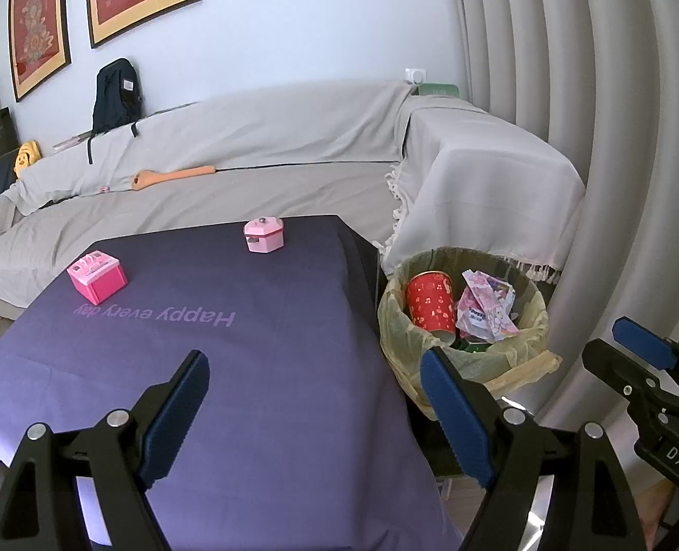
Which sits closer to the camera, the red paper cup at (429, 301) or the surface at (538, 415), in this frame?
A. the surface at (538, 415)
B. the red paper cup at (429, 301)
B
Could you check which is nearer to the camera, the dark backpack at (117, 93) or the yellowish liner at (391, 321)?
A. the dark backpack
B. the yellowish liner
B
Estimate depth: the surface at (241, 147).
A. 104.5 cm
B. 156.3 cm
A
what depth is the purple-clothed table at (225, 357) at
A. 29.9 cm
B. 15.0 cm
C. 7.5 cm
A
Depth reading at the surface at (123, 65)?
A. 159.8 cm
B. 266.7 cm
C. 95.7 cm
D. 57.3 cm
C
